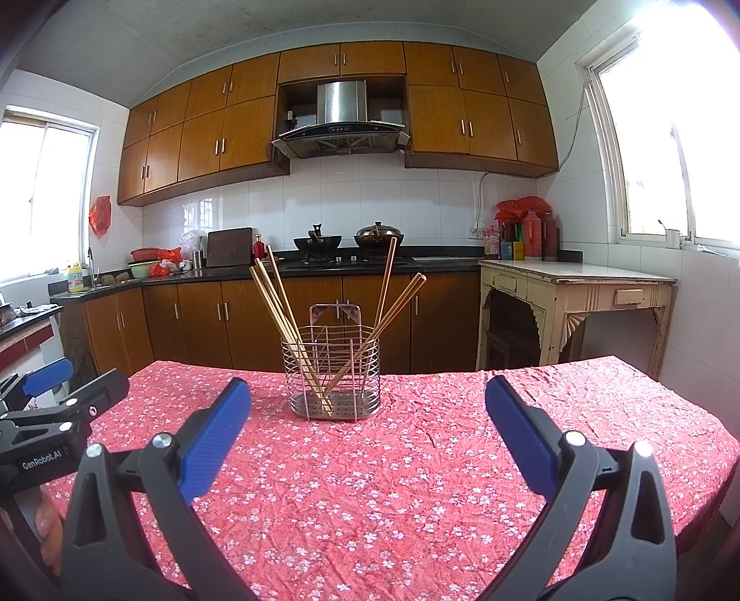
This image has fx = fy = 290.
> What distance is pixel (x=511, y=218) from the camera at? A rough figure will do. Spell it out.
Six feet
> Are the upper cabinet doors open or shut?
Shut
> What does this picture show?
A kitchen seen from a gripper with blue pads, with a wire holder of chopsticks on a table in front of wooden cabinets and a stove.
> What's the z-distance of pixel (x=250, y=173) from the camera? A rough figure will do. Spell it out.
Six feet
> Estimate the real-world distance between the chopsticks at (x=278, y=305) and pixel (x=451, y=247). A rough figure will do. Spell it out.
Six feet
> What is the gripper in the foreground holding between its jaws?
Nothing
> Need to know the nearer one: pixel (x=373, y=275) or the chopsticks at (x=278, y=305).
The chopsticks at (x=278, y=305)
